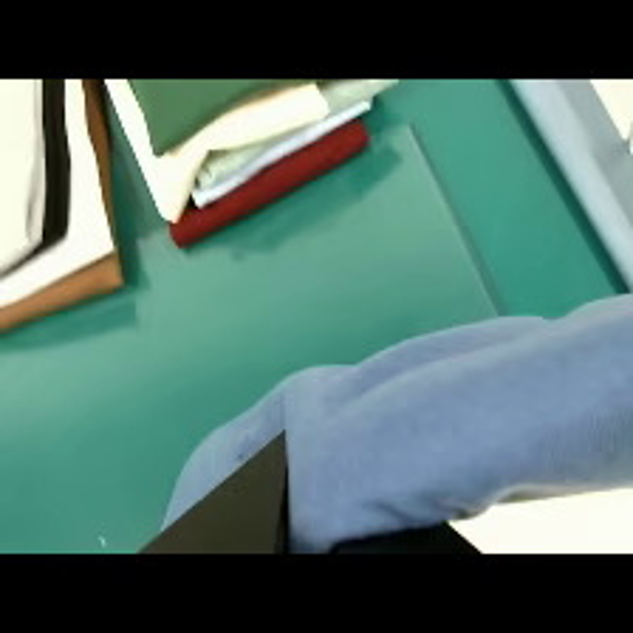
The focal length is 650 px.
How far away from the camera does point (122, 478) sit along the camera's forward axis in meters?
0.480

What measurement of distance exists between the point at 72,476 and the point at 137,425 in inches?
2.42

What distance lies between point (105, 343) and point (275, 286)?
144 millimetres

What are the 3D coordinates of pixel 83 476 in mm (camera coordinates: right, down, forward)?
(-144, 94, 487)

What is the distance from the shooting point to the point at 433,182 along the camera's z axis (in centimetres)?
51.2

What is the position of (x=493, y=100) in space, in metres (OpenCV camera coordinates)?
(0.177, -0.204, 0.526)

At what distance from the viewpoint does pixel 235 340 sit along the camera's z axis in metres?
0.500

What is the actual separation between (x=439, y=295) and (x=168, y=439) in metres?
0.229

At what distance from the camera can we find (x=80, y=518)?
47.6 centimetres

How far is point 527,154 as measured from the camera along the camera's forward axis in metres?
0.506

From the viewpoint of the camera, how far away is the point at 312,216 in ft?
1.709

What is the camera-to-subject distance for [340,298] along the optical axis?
0.495m

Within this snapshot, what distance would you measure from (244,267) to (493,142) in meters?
0.220

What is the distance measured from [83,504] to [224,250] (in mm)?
225

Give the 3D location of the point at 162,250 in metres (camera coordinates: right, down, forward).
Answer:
(-0.093, -0.085, 0.539)

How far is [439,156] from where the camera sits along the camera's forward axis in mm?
519

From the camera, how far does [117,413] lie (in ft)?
1.637

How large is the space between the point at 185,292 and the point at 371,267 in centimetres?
15.0
